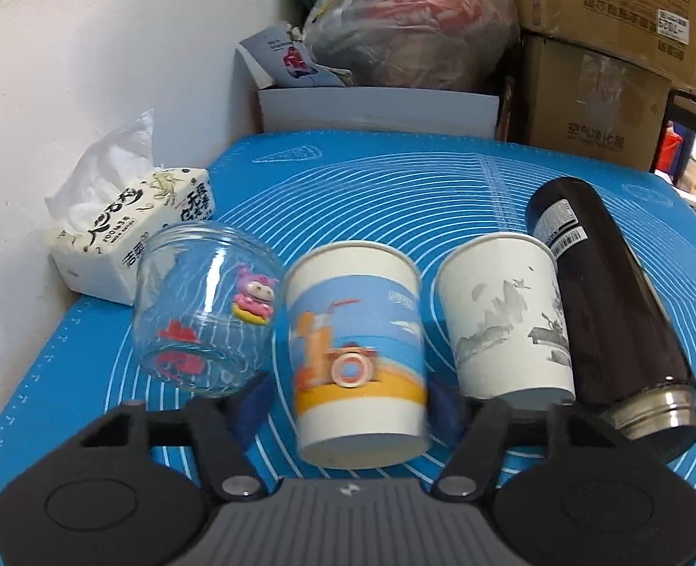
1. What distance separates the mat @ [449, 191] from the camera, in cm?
Roughly 34.0 cm.
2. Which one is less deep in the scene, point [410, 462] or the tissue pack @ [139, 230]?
Point [410, 462] is closer to the camera.
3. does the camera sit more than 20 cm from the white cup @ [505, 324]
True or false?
False
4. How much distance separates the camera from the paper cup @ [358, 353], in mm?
It's roughly 129 mm from the lens.
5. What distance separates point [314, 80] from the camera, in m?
0.465 m.
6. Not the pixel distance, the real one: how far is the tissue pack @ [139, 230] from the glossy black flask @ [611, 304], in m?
I'd say 0.289 m.
